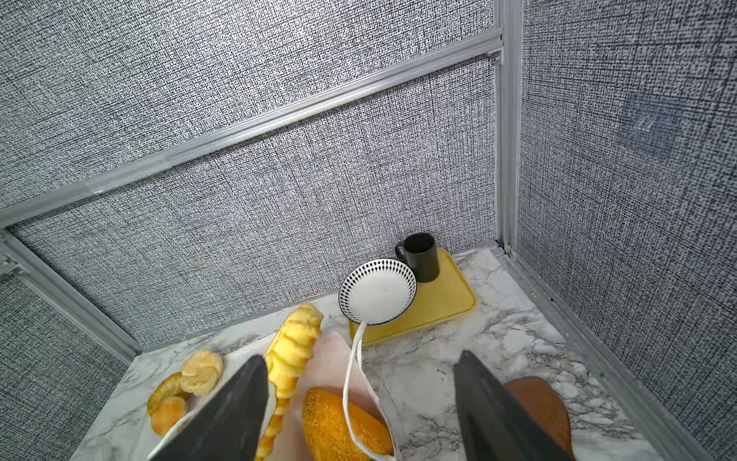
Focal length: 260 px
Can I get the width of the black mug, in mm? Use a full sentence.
The span of the black mug from edge to edge is 88 millimeters.

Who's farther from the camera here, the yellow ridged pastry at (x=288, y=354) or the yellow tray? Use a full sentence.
Of the yellow ridged pastry at (x=288, y=354) and the yellow tray, the camera is farther from the yellow tray.

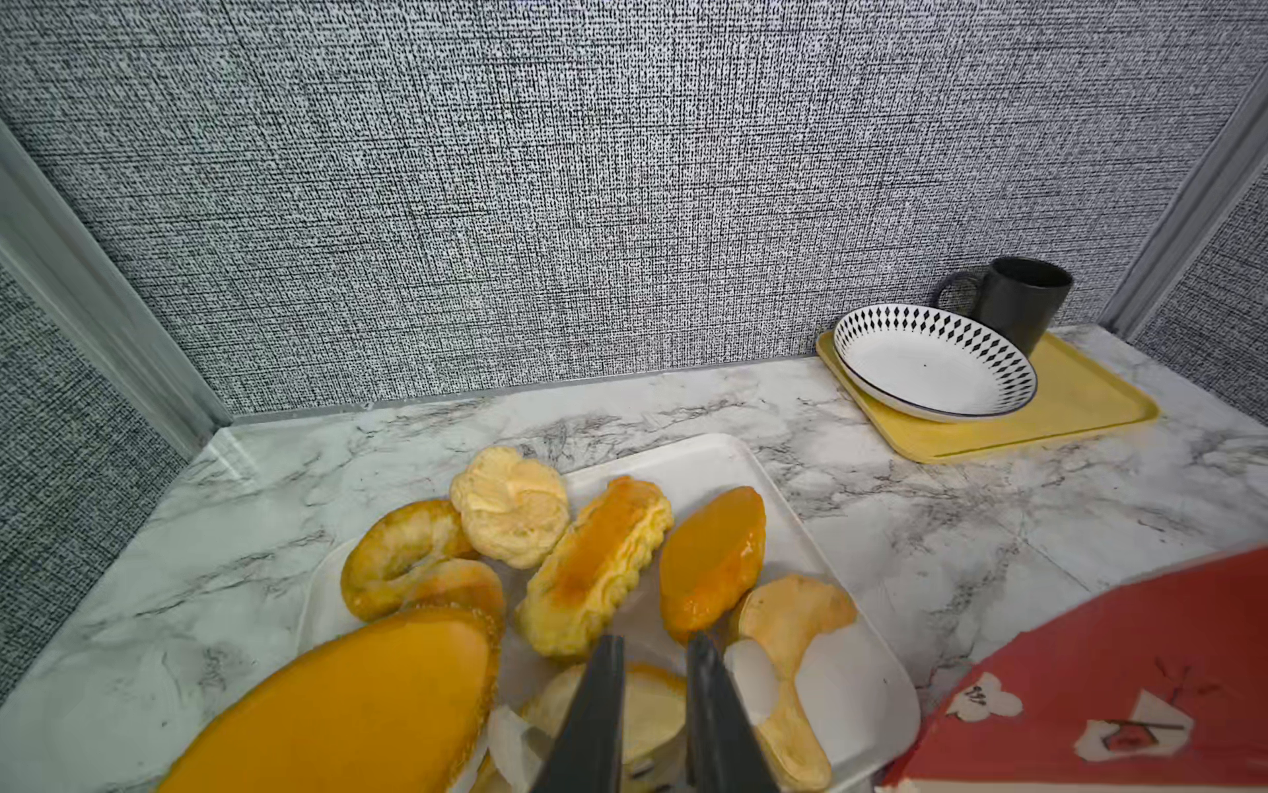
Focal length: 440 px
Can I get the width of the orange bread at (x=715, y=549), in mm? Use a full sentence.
The span of the orange bread at (x=715, y=549) from edge to edge is 63 millimeters.

